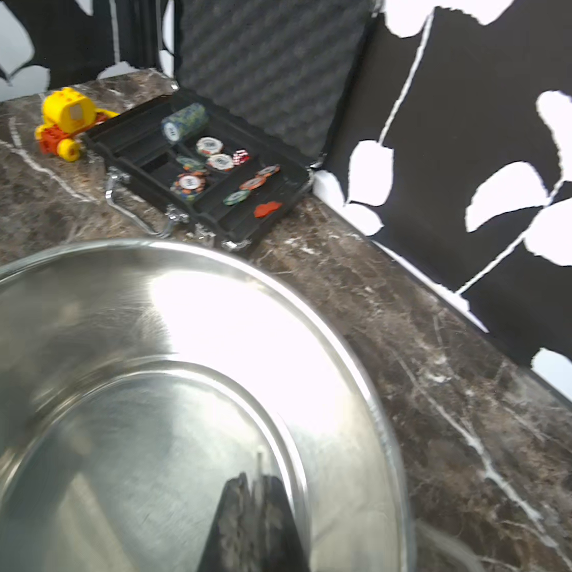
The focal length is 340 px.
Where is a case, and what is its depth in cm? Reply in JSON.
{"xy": [272, 38], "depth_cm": 46.5}
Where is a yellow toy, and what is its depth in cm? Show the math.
Position in the image: (72, 113)
Edge pixels: (55, 153), (86, 97)
Size in the image = sqrt((86 - 55)^2 + (153 - 97)^2) = 64 px
True size: about 8.7 cm
Distance from the camera = focal length * true size / size in the image = 340 * 8.7 / 64 = 46.2 cm
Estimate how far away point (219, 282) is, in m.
0.240
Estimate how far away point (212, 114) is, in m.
0.561
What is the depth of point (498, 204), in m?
0.398
